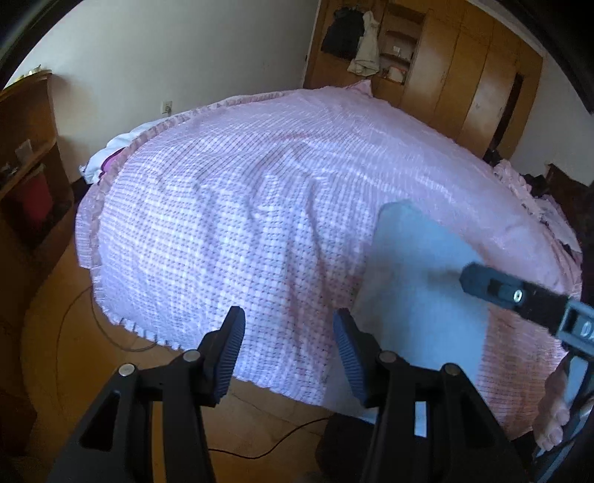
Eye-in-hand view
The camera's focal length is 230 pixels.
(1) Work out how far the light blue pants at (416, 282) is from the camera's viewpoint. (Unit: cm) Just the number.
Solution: 17.1
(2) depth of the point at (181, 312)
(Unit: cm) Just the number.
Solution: 22.0
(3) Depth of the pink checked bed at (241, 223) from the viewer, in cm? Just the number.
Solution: 22.0
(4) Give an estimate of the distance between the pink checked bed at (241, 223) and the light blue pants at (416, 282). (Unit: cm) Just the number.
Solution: 17.1
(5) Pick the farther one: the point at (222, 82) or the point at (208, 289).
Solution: point at (222, 82)
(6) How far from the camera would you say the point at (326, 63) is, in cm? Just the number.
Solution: 221.2
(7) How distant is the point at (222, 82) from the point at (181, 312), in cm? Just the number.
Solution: 191.0
